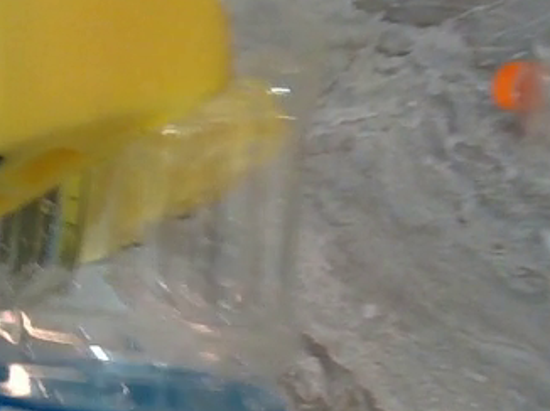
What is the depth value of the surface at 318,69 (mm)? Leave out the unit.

632

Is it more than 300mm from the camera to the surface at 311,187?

yes

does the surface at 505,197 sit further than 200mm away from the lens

yes

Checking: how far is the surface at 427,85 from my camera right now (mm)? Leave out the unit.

539

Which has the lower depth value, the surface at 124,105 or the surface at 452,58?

surface at 124,105

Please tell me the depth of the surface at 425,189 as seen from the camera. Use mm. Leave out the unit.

460

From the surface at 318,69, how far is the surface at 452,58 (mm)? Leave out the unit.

134

